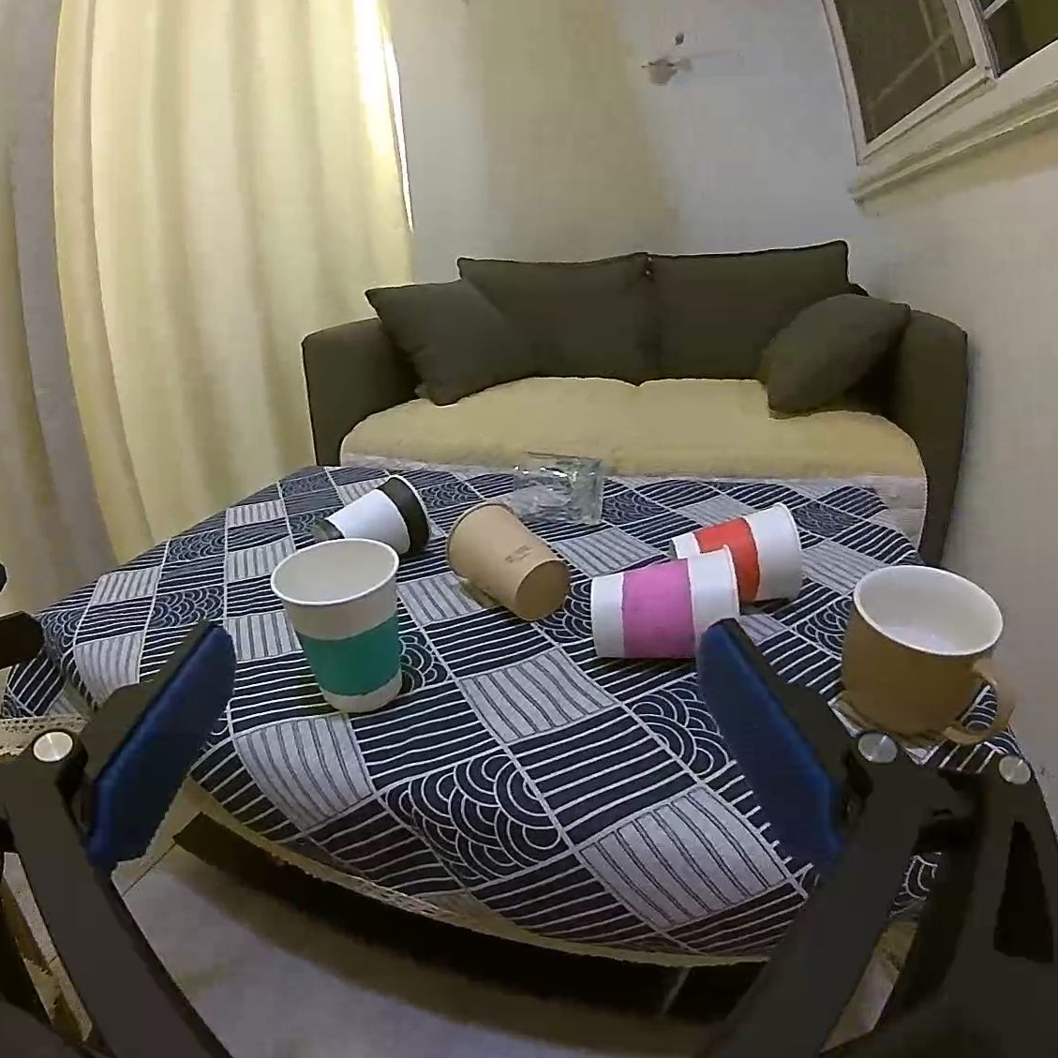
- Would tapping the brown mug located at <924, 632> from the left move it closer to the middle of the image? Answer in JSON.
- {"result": "no"}
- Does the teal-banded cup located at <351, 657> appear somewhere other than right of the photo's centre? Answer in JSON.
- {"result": "yes"}
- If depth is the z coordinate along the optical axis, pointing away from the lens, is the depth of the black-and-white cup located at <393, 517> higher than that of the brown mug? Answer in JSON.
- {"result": "yes"}
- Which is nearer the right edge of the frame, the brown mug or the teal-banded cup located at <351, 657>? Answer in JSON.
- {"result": "the brown mug"}
